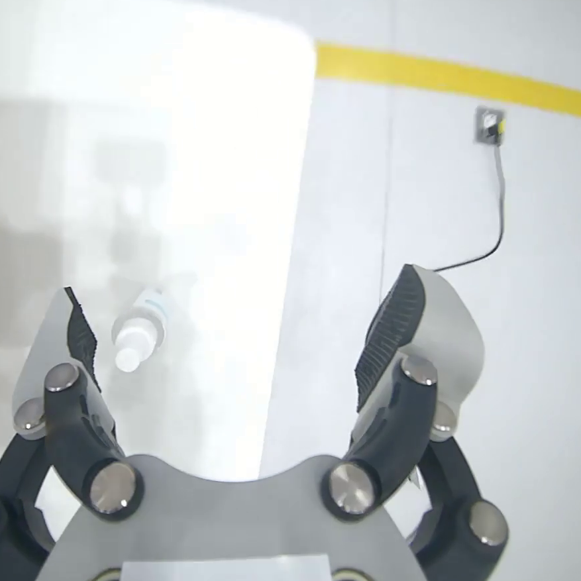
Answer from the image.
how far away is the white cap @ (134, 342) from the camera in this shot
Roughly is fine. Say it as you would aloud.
Twenty-one centimetres.

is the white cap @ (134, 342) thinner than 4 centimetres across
Yes.

